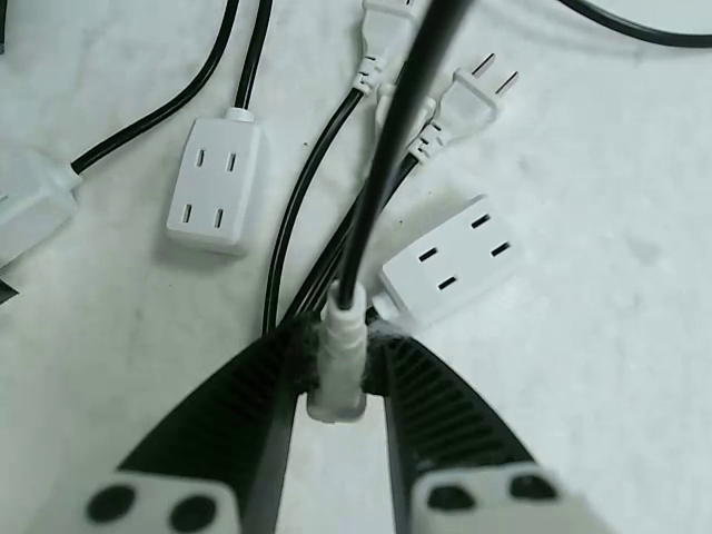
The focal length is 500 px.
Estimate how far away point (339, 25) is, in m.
0.220
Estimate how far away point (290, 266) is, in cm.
19.6
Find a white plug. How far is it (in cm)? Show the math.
Pixel: (336, 392)
Opposite edges: (317, 350), (367, 355)
Span in the image = √((367 − 317)² + (355 − 350)²) = 50 px
Physical span ≈ 1.2 cm
Depth = focal length × physical span ÷ span in the image = 500 × 1.2 ÷ 50 = 12.0 cm
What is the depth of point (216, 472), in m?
0.082
